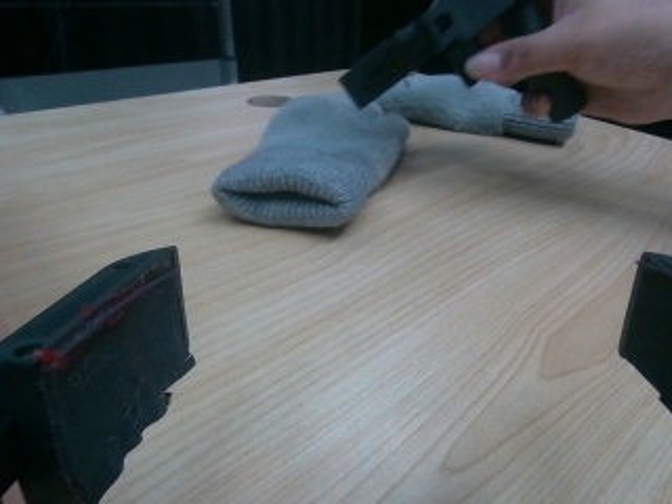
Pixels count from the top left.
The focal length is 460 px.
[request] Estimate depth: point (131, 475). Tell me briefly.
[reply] Point (131, 475) sits about 138 millimetres away.
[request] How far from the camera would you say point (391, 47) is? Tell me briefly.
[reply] Estimated at 262 millimetres.
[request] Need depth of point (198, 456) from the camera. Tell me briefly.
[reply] Somewhere near 143 millimetres.
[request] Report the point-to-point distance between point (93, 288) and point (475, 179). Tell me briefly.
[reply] My estimate is 297 millimetres.
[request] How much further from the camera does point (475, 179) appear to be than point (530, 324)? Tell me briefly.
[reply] Approximately 132 millimetres.
